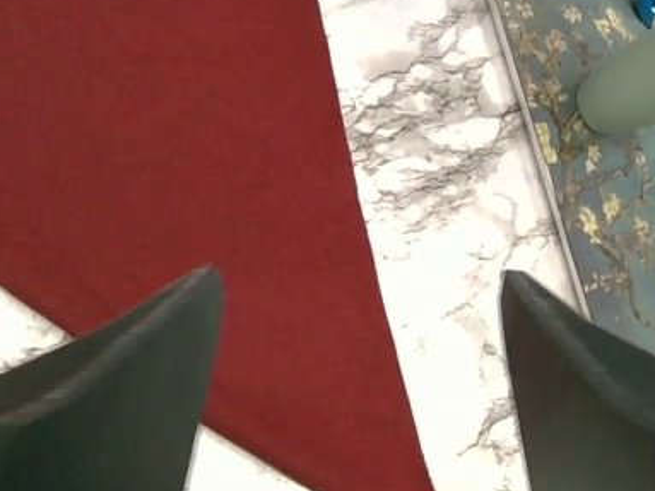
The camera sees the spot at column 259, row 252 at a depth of 43.5 cm.
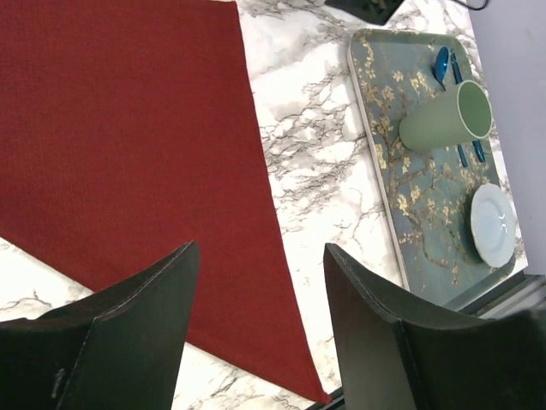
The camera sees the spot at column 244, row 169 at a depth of 38.1 cm.
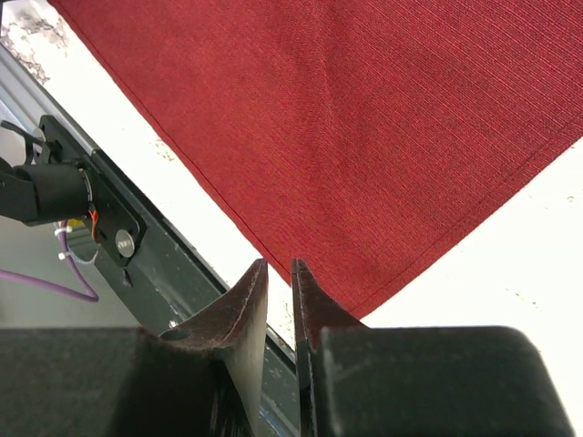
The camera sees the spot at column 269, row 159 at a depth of 27.1 cm.
